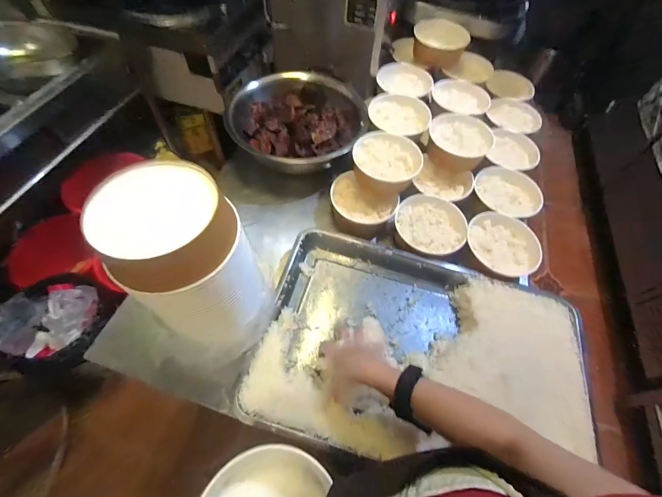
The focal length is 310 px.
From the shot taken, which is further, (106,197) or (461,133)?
(461,133)

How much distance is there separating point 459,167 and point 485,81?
39.3cm

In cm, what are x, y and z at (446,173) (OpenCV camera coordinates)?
(29.7, -19.3, 80.5)

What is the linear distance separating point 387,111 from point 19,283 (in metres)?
1.336

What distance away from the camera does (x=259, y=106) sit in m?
0.862

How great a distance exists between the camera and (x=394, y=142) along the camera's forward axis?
752 mm

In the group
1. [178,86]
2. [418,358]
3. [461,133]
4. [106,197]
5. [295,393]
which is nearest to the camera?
[106,197]

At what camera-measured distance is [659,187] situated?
56.56 inches

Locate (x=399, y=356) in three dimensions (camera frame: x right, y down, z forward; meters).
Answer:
(0.130, 0.206, 0.596)

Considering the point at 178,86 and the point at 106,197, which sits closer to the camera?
the point at 106,197

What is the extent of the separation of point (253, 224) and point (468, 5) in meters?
1.040

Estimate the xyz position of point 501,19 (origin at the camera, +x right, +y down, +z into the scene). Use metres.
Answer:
(0.546, -0.732, 1.003)

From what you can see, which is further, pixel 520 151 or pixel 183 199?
pixel 520 151

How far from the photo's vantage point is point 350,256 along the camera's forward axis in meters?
0.690

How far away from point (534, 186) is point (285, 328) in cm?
68.4

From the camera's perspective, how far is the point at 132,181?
0.346m

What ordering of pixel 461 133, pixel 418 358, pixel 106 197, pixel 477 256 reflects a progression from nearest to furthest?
pixel 106 197
pixel 418 358
pixel 477 256
pixel 461 133

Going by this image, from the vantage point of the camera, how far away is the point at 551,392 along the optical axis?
1.775 ft

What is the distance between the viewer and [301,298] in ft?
2.104

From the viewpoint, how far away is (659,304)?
3.876ft

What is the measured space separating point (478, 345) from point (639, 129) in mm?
1827

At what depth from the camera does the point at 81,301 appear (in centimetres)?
101.4

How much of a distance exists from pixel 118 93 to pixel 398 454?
1.626 m
